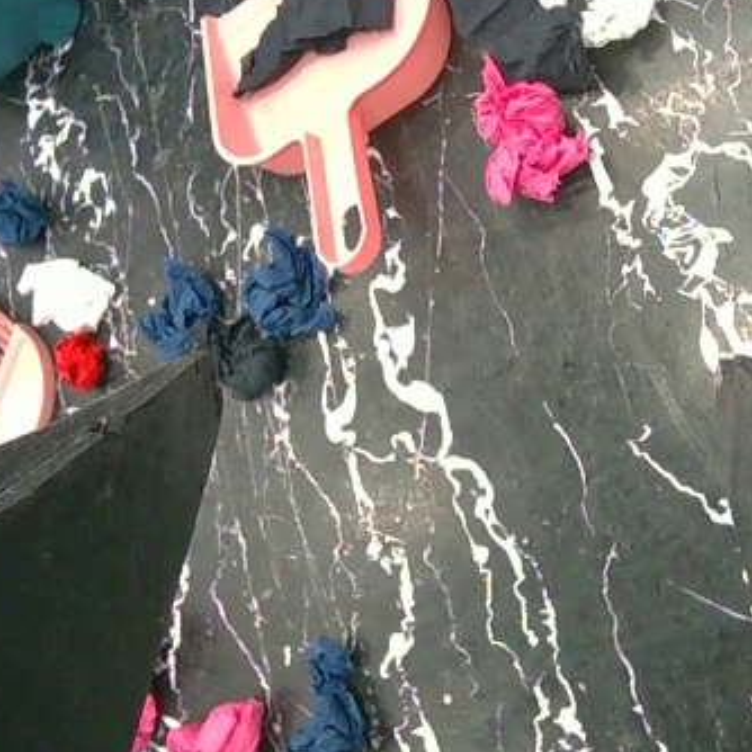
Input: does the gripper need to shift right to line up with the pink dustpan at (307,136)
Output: no
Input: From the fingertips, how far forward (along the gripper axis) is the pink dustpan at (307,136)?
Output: 21.9 cm
